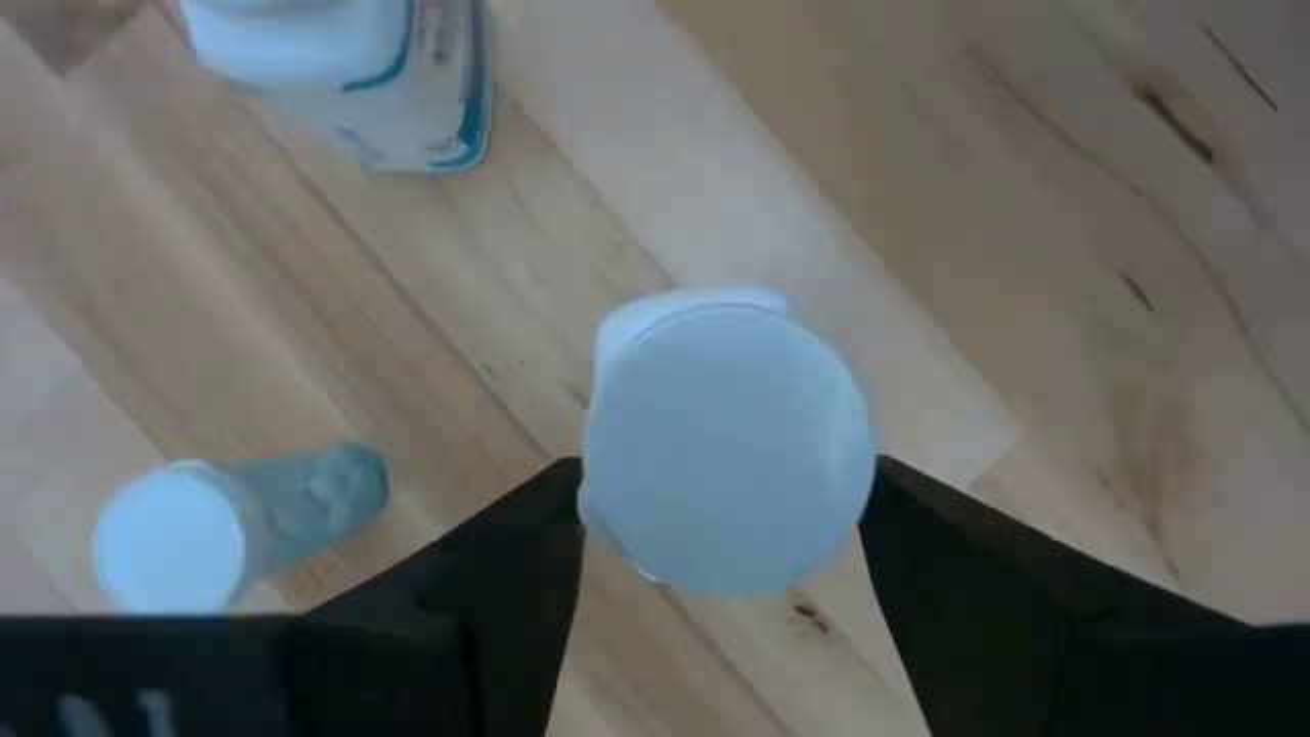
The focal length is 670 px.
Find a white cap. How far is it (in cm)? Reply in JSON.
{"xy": [179, 541], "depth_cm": 11.1}
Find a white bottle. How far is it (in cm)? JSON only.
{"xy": [371, 68], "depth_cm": 11.4}
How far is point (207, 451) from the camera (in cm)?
17.4
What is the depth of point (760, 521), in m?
0.083
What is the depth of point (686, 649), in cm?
17.3
